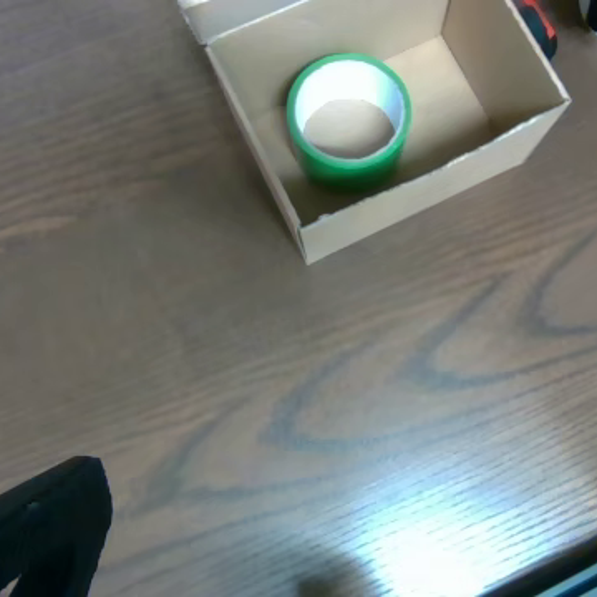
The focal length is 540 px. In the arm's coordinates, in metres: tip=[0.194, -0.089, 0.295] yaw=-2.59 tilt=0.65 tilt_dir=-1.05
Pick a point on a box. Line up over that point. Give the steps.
Box: at (455, 43)
Going straight down, the gripper lands at: (339, 423)
Error right in the picture ~ 0.087 m
Error up in the picture ~ 0.299 m
Picture right, in the arm's axes = (cos(yaw), sin(yaw)) = (cos(-2.59), sin(-2.59)) = (-0.852, -0.524)
Picture up, in the arm's axes = (-sin(yaw), cos(yaw)) = (0.524, -0.852)
Move = error right * picture right + error up * picture up = 0.087 * (-0.852, -0.524) + 0.299 * (0.524, -0.852) = (0.083, -0.300) m
Goal = tip + move = (0.194, -0.089) + (0.083, -0.300) = (0.277, -0.389) m
Length of the move = sqrt(0.083**2 + (-0.300)**2) = 0.311 m
Already lined up (within 0.02 m)? 0.311 >= 0.02, so no
